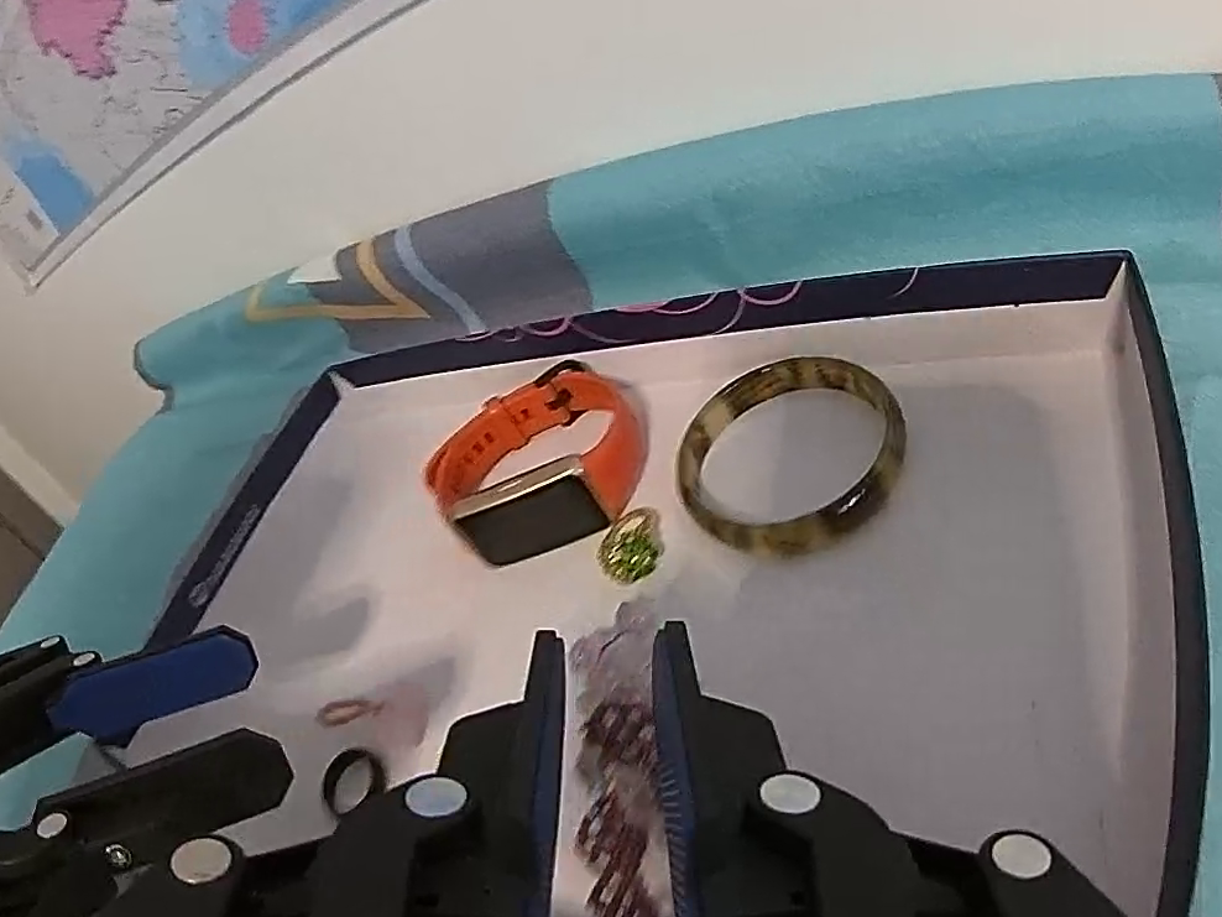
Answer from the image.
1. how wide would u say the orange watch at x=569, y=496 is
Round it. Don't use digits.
Six centimetres.
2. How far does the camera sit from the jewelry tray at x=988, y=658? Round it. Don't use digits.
Fourteen centimetres.
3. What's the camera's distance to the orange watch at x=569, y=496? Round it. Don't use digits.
Twenty centimetres.
